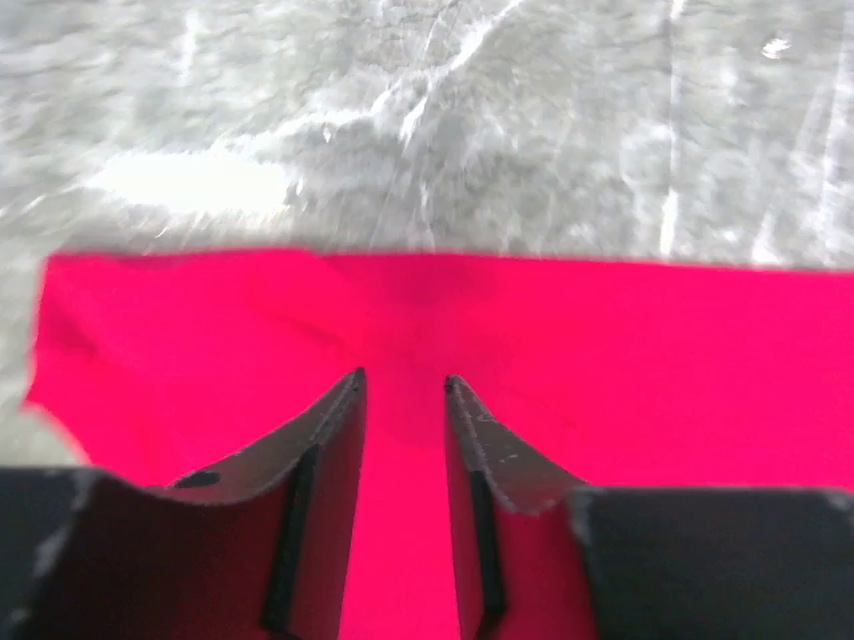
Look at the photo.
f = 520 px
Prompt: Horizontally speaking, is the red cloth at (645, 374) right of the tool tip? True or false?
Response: True.

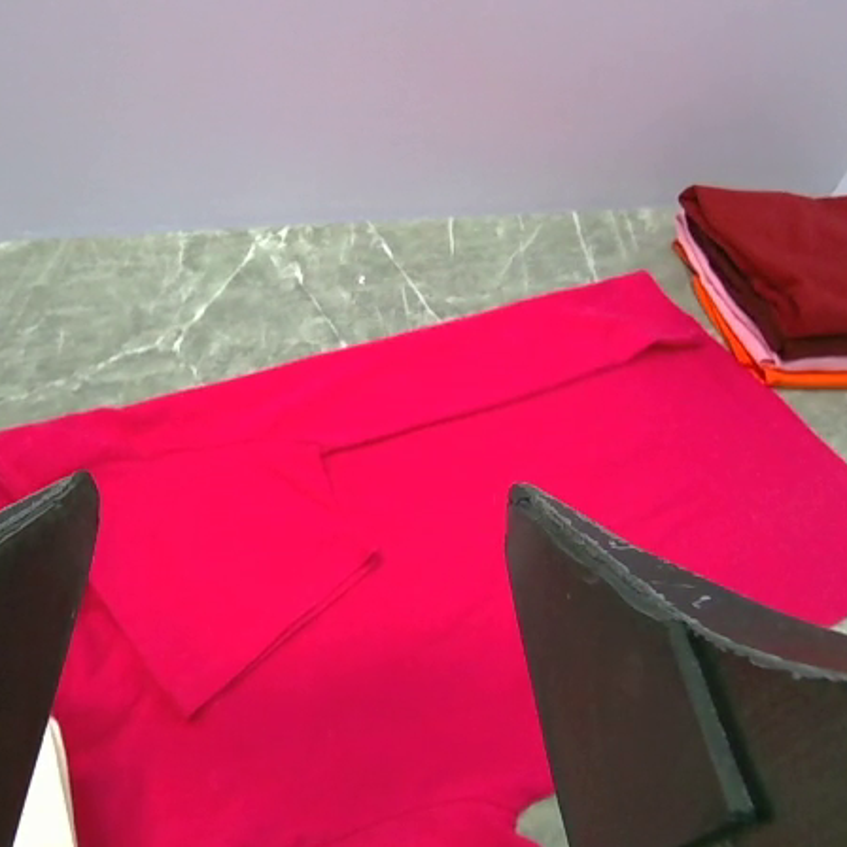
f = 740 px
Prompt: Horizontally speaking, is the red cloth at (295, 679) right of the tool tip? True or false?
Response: False.

